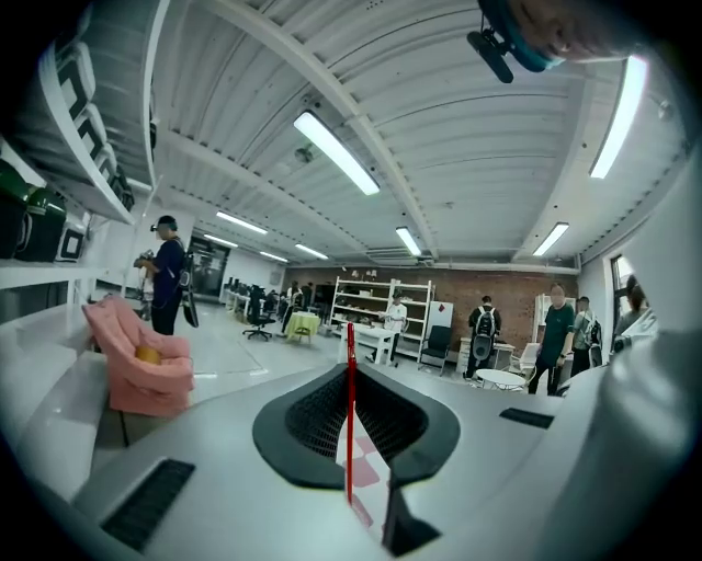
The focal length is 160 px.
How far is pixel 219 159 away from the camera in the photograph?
1.772 metres

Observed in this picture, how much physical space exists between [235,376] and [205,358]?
0.595 m

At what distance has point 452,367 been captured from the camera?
3272mm

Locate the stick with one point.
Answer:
(349,418)

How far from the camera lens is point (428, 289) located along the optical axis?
3.757 metres

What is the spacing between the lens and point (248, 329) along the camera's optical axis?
368.3 cm

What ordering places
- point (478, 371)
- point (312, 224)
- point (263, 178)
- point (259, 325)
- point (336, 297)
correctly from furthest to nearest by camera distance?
point (336, 297) → point (312, 224) → point (259, 325) → point (263, 178) → point (478, 371)

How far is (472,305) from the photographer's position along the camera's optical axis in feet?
11.449

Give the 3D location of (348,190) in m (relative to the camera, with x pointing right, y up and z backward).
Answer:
(-0.028, 1.477, -2.461)

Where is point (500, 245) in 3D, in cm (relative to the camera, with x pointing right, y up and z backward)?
(327.9, 78.2, -283.5)

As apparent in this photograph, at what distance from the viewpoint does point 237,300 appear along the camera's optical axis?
15.528ft

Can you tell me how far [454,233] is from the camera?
9.738 feet

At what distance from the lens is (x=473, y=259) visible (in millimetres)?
3682

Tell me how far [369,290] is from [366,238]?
5.170 feet

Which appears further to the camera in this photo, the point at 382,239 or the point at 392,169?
the point at 382,239

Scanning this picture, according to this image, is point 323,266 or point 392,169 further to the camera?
point 323,266

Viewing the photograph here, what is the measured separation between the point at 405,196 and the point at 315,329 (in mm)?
3071

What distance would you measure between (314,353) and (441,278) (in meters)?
3.592
